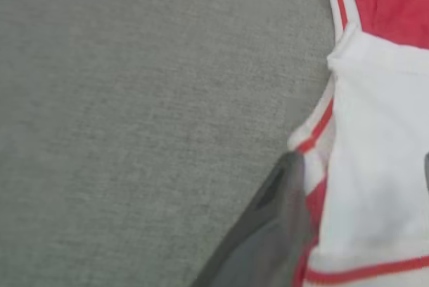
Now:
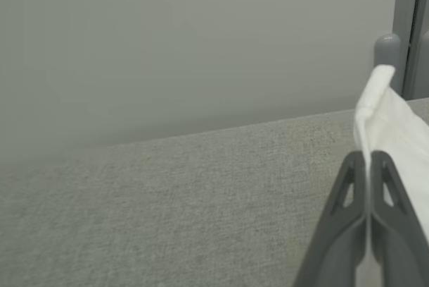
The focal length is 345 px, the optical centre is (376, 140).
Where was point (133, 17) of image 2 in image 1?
out of view
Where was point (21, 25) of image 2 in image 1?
out of view
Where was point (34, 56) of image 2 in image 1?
out of view
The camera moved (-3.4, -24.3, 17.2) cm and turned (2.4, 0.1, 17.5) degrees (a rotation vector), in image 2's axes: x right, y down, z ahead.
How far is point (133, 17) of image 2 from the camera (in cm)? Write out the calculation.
Match in image 1: out of view, so can't triangulate
Estimated depth ≈ 40.0 cm
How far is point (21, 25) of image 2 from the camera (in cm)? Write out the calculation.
Match in image 1: out of view, so can't triangulate
Estimated depth ≈ 37.7 cm
